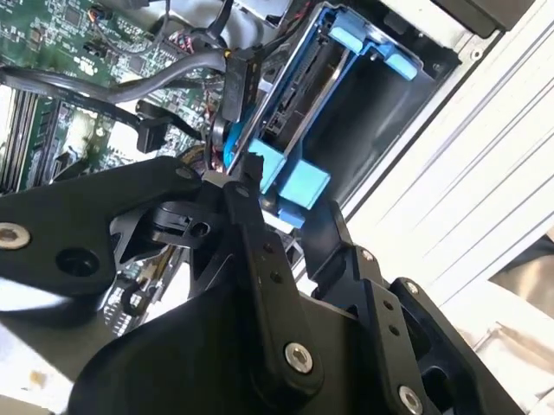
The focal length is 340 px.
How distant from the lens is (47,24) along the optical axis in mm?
287

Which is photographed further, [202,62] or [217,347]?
[202,62]

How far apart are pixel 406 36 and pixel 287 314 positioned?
0.489ft

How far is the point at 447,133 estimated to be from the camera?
0.345m

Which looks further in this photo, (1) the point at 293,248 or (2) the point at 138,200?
(1) the point at 293,248

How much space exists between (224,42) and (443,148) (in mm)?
240

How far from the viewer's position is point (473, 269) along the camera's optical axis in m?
0.432

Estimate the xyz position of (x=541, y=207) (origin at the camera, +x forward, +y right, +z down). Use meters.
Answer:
(0.383, 0.300, 0.001)

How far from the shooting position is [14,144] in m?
0.331

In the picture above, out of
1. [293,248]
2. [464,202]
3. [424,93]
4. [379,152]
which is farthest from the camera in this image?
[464,202]

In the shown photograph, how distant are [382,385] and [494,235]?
0.413 meters

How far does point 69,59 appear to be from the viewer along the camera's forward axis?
300 millimetres

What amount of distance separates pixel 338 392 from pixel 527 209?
420 mm

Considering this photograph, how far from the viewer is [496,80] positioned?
31.8 centimetres

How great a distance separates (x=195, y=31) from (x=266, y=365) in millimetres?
283

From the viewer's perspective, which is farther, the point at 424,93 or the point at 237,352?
the point at 424,93

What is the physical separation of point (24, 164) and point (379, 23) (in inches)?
13.17

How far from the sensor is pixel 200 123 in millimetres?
324

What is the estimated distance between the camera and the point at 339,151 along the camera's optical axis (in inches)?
10.00

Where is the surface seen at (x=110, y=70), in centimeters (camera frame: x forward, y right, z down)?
(30.4, -14.8, -12.2)

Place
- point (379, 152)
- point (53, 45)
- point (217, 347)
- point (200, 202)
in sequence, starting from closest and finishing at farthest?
point (217, 347) < point (200, 202) < point (379, 152) < point (53, 45)

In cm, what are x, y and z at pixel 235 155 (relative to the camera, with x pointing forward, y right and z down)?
(21.2, -2.5, -3.2)

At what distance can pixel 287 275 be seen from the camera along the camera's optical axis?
8.3 centimetres
